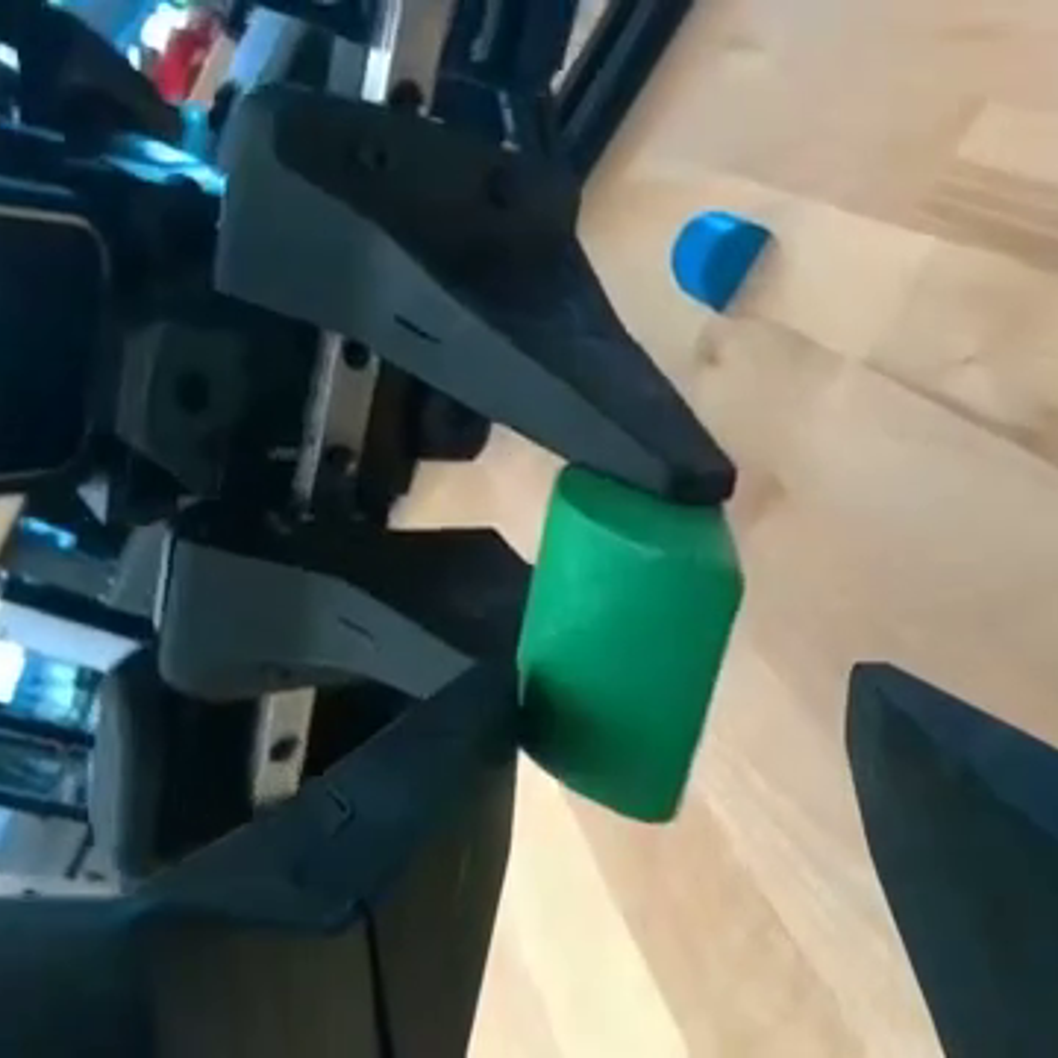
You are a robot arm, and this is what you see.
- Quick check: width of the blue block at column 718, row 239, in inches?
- 1.4 in
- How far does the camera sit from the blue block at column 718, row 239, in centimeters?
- 37.9 cm
